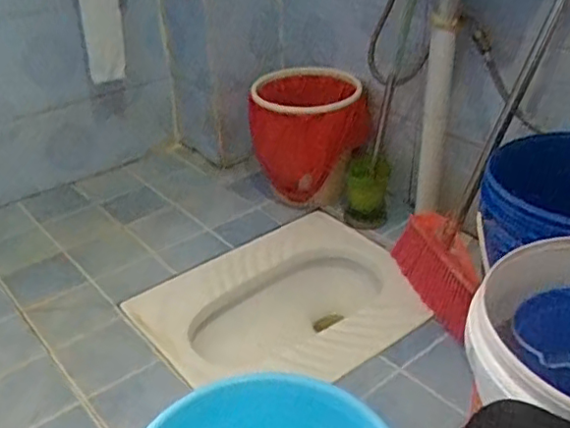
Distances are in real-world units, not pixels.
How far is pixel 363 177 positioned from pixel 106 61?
66.9cm

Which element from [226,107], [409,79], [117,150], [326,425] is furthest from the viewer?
[117,150]

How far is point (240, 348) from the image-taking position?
112.5 cm

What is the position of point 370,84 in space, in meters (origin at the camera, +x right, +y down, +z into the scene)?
(0.192, -0.291, 1.374)

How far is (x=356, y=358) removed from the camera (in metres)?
1.10

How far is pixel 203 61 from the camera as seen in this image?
1.51 m

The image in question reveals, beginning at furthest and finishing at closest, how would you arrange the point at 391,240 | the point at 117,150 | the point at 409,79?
the point at 117,150 > the point at 391,240 > the point at 409,79

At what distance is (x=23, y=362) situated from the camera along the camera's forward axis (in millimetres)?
1073

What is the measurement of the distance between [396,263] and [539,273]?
1.976 feet

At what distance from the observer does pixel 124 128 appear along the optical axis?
5.280ft

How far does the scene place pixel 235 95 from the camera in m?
1.47

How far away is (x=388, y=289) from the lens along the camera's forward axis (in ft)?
4.40

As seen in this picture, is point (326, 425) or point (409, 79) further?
point (409, 79)

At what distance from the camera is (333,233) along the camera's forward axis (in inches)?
54.42

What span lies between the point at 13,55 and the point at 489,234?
1080mm

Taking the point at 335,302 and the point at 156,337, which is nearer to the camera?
the point at 156,337

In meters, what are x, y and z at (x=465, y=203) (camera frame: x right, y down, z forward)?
(0.453, -0.026, 1.531)

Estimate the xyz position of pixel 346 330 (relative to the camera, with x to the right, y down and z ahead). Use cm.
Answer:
(11.4, 21.6, 112.9)

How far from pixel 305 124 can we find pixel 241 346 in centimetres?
51.0

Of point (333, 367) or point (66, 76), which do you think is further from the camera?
point (66, 76)

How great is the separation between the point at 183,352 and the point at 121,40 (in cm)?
78.6

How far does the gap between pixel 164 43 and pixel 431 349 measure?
1016mm

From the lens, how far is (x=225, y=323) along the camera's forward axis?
1151mm
